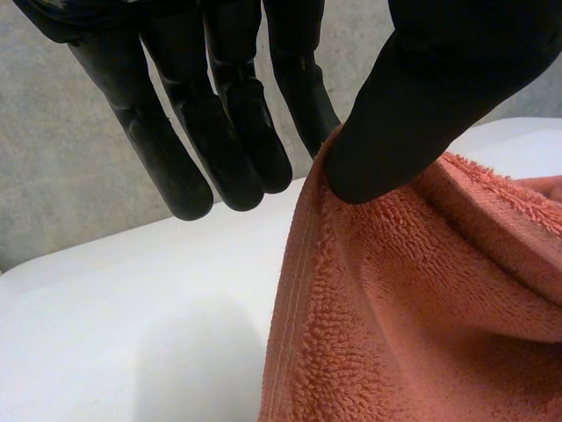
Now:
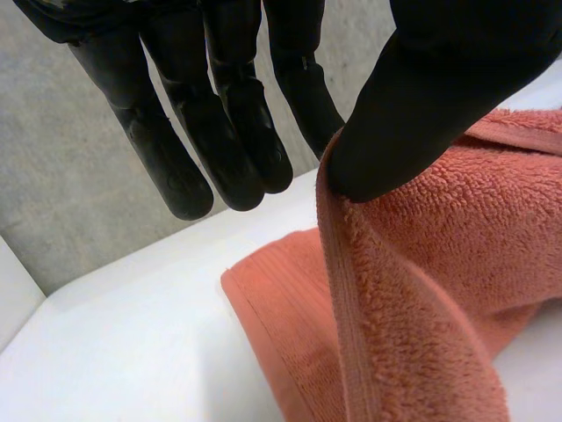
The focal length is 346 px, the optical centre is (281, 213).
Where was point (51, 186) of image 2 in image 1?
[24, 161]
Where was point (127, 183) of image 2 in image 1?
[105, 169]
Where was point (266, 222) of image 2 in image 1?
[239, 229]
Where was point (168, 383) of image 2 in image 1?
[142, 373]
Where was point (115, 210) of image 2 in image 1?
[88, 194]
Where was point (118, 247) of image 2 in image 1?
[85, 231]
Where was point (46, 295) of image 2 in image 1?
[3, 271]
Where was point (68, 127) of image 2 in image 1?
[53, 105]
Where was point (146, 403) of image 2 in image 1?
[121, 390]
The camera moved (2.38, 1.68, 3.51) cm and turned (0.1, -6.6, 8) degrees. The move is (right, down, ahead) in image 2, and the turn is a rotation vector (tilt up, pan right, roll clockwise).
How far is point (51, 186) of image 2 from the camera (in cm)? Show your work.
In image 1: (24, 161)
Lens distortion: small
Corrected for the turn = (24, 161) rotated by (-0.1, 6.6, -8) degrees = (77, 196)
Disparity in x = 77 - 51 = 26 px
Pixels from centre = 77 - 281 = -204 px
Depth = (focal length * move right - pixels from centre * move ahead) / disparity = (346 * 2.38 - (-204) * 3.51) / 26 = (823.48 - (-716.04)) / 26 = 1539.52 / 26 = 59.2 cm
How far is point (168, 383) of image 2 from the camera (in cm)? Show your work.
In image 1: (142, 373)
Lens distortion: small
Corrected for the turn = (142, 373) rotated by (-0.1, 6.6, -8) degrees = (209, 383)
Disparity in x = 209 - 168 = 41 px
Pixels from centre = 209 - 281 = -72 px
Depth = (focal length * move right - pixels from centre * move ahead) / disparity = (346 * 2.38 - (-72) * 3.51) / 41 = (823.48 - (-252.72)) / 41 = 1076.2 / 41 = 26.2 cm
